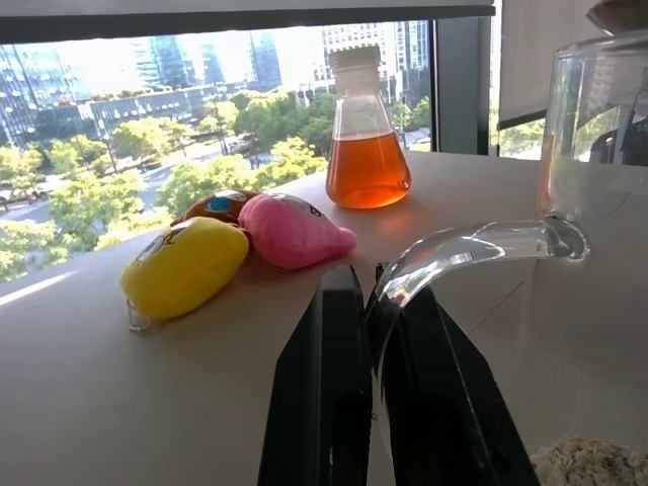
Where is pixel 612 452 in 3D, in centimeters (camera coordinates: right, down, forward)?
(9.5, 6.8, 13.3)

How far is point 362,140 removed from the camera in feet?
1.374

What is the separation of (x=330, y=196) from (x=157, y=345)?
257 mm

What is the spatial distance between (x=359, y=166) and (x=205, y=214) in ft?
0.544

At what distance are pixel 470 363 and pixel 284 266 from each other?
275mm

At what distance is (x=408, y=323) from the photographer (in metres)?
0.071

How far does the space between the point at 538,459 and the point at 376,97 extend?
1.197ft

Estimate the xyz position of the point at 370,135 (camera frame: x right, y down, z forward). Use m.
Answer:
(0.047, -0.113, 0.419)

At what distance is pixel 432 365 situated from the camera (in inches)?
2.53

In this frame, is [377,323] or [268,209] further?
[268,209]

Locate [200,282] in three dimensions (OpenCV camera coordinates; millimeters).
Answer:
(-90, 28, 299)

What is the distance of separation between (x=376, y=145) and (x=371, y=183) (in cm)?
4.0

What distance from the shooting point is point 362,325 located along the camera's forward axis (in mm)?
71

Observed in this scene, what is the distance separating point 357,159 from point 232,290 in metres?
0.193

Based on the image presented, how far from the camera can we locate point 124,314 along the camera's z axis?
1.075 feet

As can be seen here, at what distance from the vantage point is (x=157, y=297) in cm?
28.6

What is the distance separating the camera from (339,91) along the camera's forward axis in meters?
0.422

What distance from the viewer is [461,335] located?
0.073m

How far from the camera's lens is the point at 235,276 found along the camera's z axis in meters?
0.353
